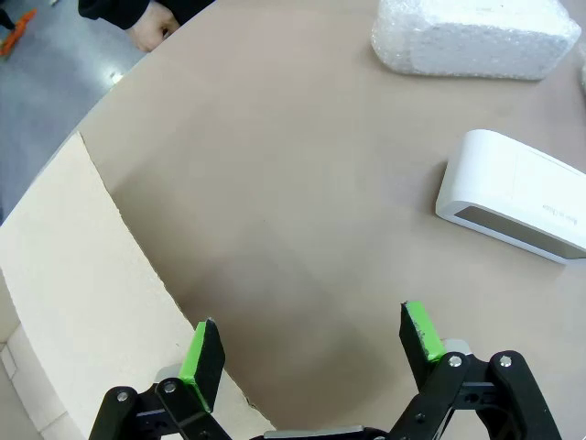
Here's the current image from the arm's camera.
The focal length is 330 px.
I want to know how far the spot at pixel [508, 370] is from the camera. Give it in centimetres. Close to 7.9 cm.
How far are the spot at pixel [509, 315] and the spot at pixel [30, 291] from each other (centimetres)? roughly 35.0 cm
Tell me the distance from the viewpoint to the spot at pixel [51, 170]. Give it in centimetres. 17.4 cm, roughly.
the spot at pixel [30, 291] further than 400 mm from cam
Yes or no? No
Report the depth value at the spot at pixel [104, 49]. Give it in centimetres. 140.5 cm, roughly.
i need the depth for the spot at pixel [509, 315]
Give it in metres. 0.214 m from the camera.
